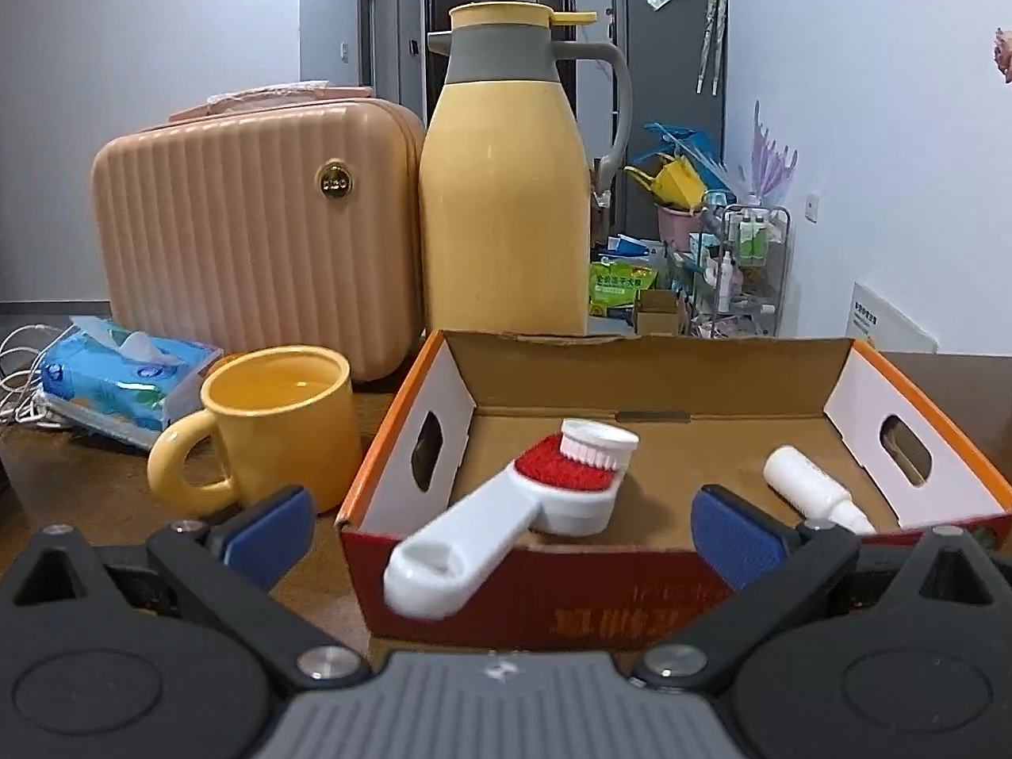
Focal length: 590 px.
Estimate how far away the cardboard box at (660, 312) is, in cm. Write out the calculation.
Physical size ≈ 18.8 cm
Opposite edges: (635, 311), (685, 313)
Size in the image = sqrt((685 - 635)^2 + (313 - 311)^2) = 50 px
Depth = focal length * physical size / size in the image = 590 * 18.8 / 50 = 221.8 cm
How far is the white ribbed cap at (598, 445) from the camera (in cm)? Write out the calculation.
Physical size ≈ 3.8 cm
Opposite edges: (561, 437), (632, 452)
Size in the image = sqrt((632 - 561)^2 + (452 - 437)^2) = 73 px
Depth = focal length * physical size / size in the image = 590 * 3.8 / 73 = 30.7 cm
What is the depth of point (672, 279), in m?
2.565
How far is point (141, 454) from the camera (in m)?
0.394
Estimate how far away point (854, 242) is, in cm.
139.1
